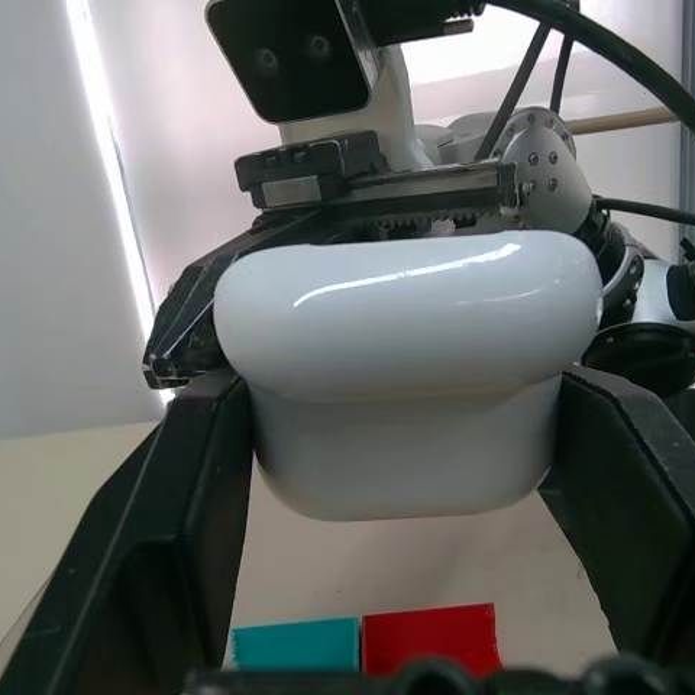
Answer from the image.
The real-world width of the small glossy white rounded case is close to 2 inches.
